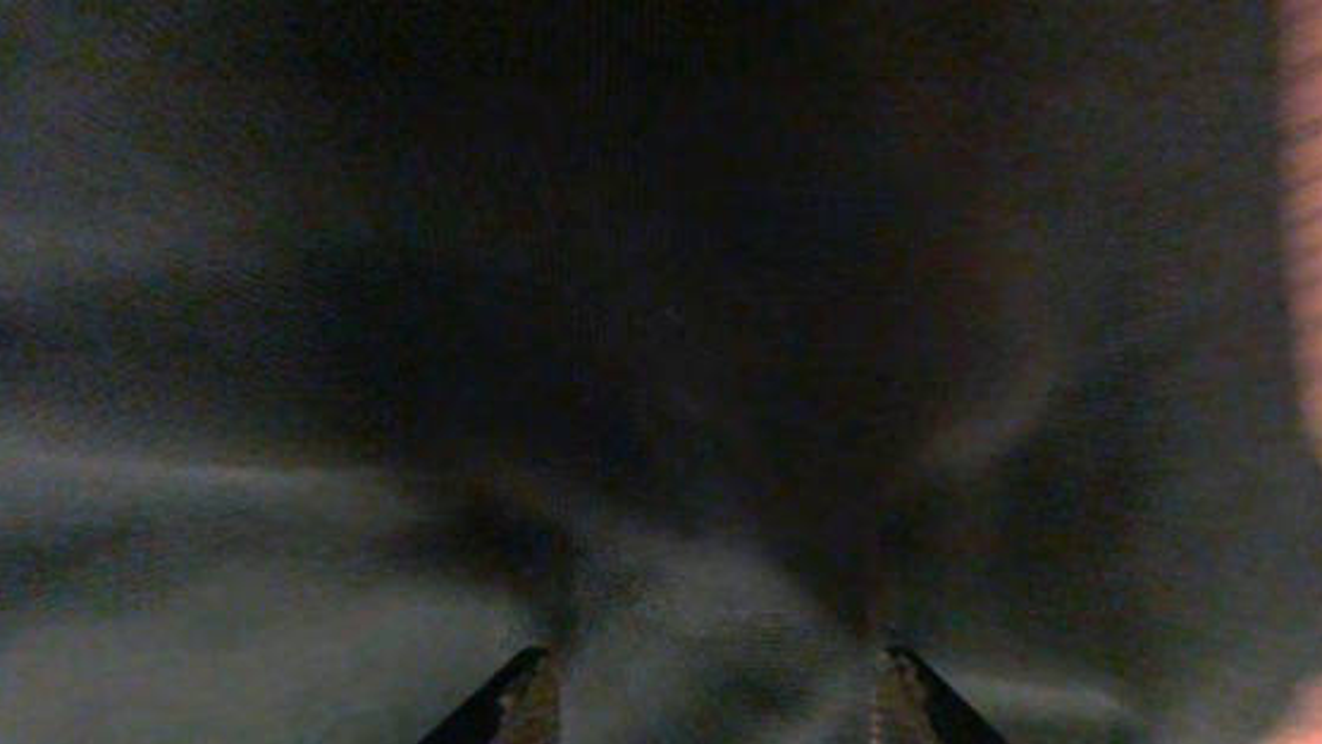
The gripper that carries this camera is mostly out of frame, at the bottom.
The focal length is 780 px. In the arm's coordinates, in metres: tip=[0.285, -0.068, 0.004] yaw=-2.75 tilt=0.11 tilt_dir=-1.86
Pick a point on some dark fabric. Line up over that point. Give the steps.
Dark fabric: at (693, 344)
Spot straight below the gripper: (708, 644)
Offset right in the image ≈ -0.002 m
Offset up in the image ≈ 0.042 m
Image right, in the arm's axes = (cos(yaw), sin(yaw)) = (cos(-2.75), sin(-2.75)) = (-0.924, -0.382)
Image up, in the arm's axes = (-sin(yaw), cos(yaw)) = (0.382, -0.924)
Move = offset right * image right + offset up * image up = -0.002 * (-0.924, -0.382) + 0.042 * (0.382, -0.924) = (0.018, -0.038) m
New position = tip + move = (0.285, -0.068) + (0.018, -0.038) = (0.303, -0.106) m
Distance to move = sqrt(0.018^2 + (-0.038)^2) = 0.042 m
Lined up before moving (within 0.02 m)? 0.042 >= 0.02, so no
